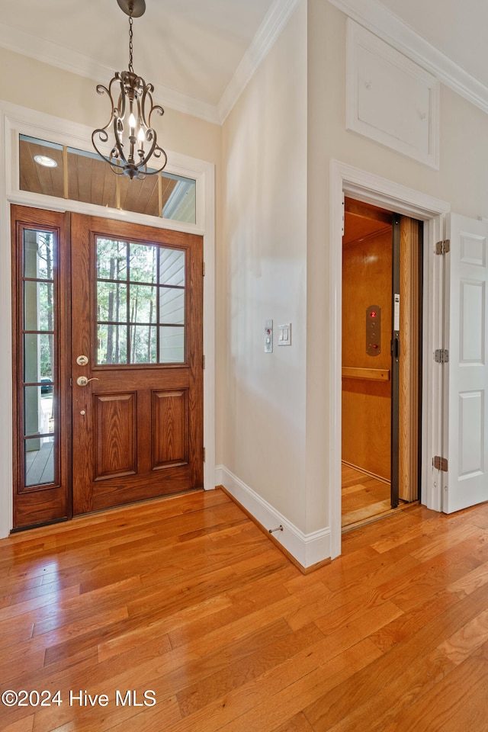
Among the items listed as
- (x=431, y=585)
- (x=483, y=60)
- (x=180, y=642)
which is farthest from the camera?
(x=483, y=60)

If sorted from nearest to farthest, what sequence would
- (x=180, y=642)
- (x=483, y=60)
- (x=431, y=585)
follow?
(x=180, y=642), (x=431, y=585), (x=483, y=60)

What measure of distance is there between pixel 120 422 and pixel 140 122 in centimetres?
188

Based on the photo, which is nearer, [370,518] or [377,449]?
[370,518]

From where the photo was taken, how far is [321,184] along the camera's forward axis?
5.42 ft

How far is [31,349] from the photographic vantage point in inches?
82.0

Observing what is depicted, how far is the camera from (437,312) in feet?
7.29

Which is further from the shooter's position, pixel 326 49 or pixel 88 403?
pixel 88 403

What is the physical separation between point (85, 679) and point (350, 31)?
3207 millimetres

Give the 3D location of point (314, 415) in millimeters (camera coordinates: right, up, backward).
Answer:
(375, -261, -1680)

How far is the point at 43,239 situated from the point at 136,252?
1.94ft

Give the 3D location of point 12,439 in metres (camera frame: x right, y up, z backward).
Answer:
(-1.47, -0.47, -2.01)

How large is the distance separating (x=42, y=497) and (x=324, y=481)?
6.02 ft

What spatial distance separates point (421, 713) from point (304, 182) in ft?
7.05

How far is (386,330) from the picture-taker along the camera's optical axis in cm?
270

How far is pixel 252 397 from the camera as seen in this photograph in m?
2.21

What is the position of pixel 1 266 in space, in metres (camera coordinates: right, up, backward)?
(-1.49, 0.61, -1.95)

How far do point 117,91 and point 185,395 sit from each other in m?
2.28

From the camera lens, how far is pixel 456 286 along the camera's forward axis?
7.13 ft

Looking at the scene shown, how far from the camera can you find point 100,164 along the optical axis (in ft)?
7.39

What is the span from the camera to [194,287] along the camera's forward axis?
2.56 metres

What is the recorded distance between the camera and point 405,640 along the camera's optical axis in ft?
4.12

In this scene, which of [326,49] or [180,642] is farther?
[326,49]
